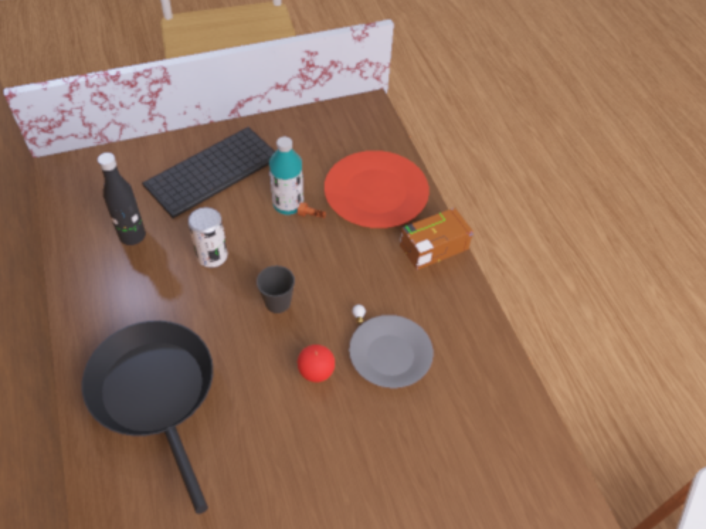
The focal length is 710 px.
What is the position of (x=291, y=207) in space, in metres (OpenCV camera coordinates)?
(-0.137, -0.126, 1.582)

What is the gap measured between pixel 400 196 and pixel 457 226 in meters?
0.184

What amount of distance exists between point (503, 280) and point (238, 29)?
1.232 metres

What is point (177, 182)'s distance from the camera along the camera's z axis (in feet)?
5.344

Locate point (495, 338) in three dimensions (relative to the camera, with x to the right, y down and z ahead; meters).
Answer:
(0.284, 0.147, 1.423)

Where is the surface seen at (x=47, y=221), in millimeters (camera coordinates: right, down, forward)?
(-678, -95, 1563)

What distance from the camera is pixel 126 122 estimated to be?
169.1 cm

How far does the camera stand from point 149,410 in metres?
1.297

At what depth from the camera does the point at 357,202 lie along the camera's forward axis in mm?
1624

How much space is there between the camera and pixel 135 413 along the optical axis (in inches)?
50.89

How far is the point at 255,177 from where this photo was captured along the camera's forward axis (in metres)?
1.664

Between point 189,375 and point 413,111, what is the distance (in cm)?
183.8

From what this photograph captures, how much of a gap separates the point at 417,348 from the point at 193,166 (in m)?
0.686

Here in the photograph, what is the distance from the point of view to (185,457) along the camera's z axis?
119.3cm

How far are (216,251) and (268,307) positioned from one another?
16.5 centimetres

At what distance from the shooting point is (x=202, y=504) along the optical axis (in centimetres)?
112.8

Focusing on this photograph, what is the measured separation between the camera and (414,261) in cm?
151.1
